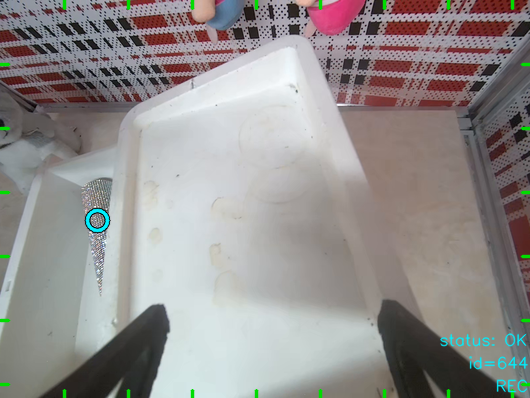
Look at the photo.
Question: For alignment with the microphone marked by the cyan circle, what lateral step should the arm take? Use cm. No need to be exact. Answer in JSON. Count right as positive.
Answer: {"right_cm": -21}

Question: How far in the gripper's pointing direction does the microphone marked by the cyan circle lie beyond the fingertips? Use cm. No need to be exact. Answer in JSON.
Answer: {"value_cm": 16}

